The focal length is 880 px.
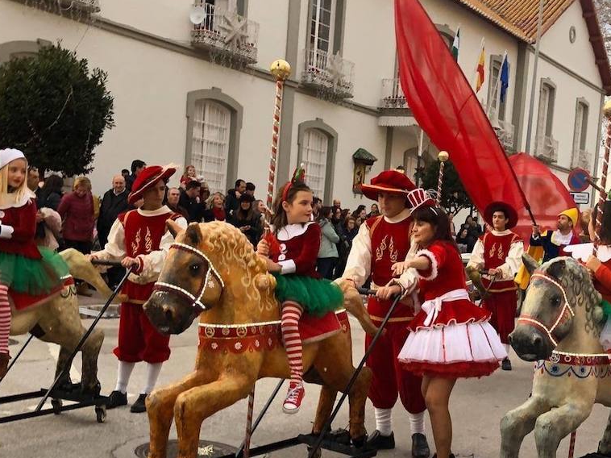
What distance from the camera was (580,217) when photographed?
11.9m

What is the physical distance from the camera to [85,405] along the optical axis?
7199 millimetres

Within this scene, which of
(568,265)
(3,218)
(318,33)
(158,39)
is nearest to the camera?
(568,265)

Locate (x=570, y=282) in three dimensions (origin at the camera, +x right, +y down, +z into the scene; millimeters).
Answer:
(1586, 319, 5179)

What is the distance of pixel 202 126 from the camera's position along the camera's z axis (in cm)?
1968

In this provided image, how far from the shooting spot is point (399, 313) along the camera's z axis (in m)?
6.33

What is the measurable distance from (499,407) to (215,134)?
41.7ft

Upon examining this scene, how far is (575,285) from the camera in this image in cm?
520

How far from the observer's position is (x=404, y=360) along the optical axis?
5.69 meters

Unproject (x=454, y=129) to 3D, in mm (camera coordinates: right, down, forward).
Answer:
(1192, -797, 7041)

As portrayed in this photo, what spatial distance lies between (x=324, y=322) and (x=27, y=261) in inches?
90.4

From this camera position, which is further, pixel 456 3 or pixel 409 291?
pixel 456 3

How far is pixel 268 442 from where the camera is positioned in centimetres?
676

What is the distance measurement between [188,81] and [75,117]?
6.00 metres

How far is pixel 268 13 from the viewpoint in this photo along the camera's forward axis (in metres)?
20.8

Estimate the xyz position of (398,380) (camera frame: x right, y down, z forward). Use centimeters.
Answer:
(69, 112, 645)

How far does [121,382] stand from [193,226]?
291cm

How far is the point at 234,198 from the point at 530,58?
18.8 m

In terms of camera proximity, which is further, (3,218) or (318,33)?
(318,33)

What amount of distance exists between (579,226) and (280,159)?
34.8ft

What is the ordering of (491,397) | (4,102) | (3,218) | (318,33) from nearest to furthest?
(3,218) < (491,397) < (4,102) < (318,33)

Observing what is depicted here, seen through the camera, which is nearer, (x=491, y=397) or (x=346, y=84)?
(x=491, y=397)

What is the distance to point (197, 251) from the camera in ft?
16.9
